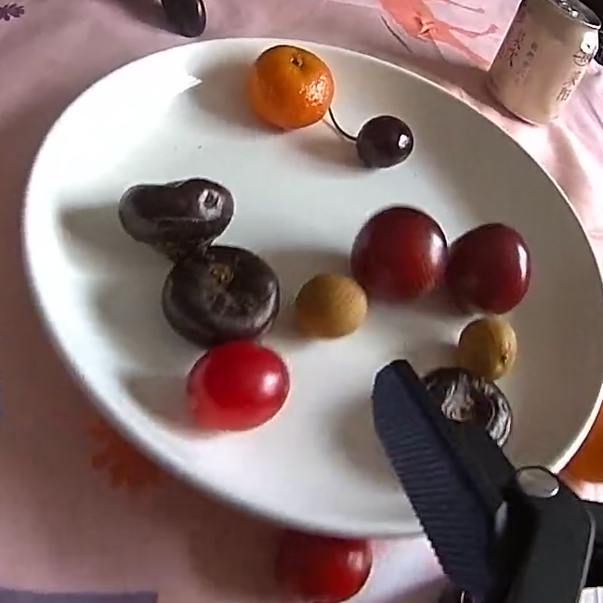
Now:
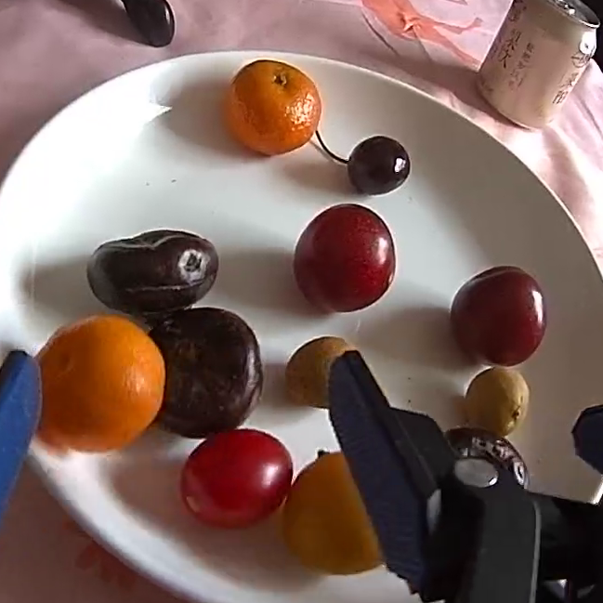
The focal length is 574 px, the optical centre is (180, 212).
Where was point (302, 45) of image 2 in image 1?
[322, 39]
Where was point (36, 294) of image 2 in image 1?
[72, 227]
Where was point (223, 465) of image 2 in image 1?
[226, 373]
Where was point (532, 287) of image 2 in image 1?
[518, 243]
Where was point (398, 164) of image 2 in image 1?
[401, 141]
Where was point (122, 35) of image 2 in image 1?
[157, 25]
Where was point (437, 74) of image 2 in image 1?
[449, 72]
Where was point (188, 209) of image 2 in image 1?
[211, 170]
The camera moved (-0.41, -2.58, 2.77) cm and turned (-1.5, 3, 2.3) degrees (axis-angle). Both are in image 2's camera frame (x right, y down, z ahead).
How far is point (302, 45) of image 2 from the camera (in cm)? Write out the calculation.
In image 1: (322, 39)
Lens distortion: too large to triangulate
Depth ≈ 35.8 cm
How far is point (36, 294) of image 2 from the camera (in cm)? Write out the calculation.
In image 1: (72, 227)
Lens distortion: small
With the camera's turn undone = (72, 227) rotated by (1.5, -3, -2.3) degrees = (41, 217)
Parallax in y = 217 - 294 = -77 px
Pixels from centre = 217 - 212 = 5 px
Depth = (focal length * move down - pixels from centre * move ahead) / parallax = (574 * (-2.58) - 5 * 2.77) / (-77) = (-1480.92 - 13.85) / (-77) = -1494.77 / (-77) = 19.4 cm
